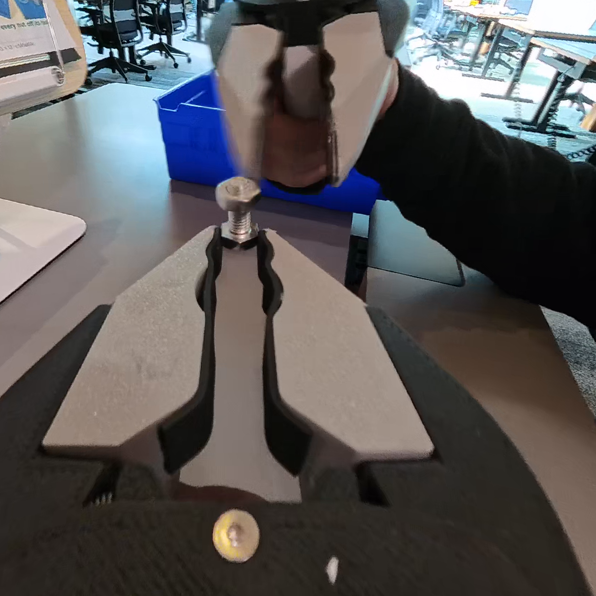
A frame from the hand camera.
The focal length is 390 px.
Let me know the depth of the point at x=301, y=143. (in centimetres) 22.0 centimetres.
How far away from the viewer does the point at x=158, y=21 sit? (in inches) 147.3 inches.
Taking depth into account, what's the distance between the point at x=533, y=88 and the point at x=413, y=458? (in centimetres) 562.9 centimetres.
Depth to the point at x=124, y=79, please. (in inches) 134.8 inches.
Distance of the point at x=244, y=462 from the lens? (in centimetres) 23.3 centimetres.
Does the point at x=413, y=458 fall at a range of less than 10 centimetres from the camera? Yes.
